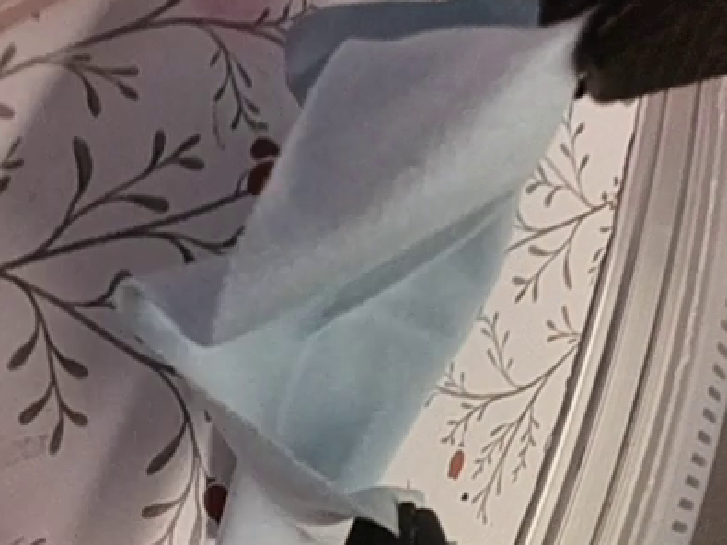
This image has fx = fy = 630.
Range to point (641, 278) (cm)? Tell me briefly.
Measured from the camera, point (641, 278) is 23cm away.
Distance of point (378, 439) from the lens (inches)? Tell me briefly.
The distance from the camera to point (378, 439) is 6in.
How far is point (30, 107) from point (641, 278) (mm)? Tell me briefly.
The vector from point (30, 107) to point (641, 278) has a length of 212mm.
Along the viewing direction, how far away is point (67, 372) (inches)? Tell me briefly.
Point (67, 372) has a depth from the camera of 5in.
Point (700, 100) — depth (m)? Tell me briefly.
The depth of point (700, 100) is 0.26m.
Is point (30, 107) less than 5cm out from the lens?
No.
